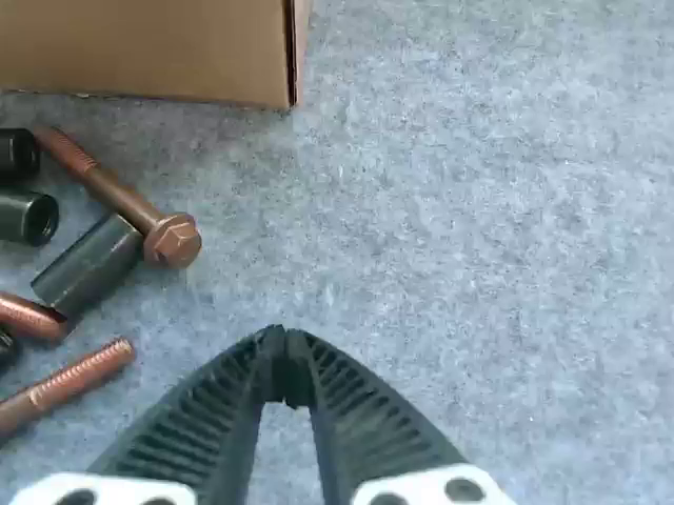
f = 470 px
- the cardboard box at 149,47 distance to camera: 0.154 metres.
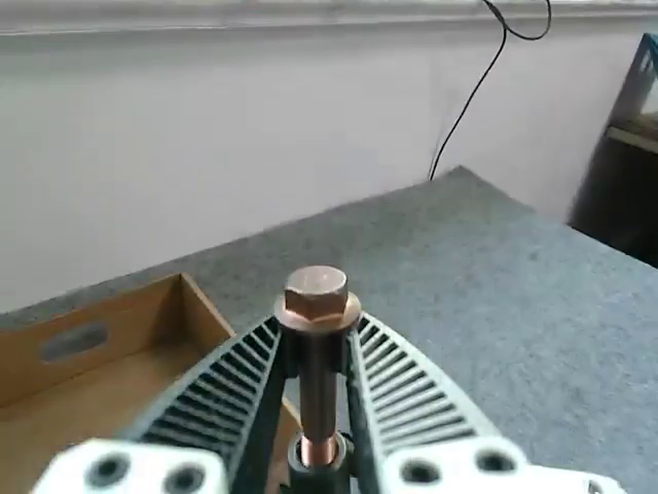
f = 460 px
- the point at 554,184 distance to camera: 1.040 metres.
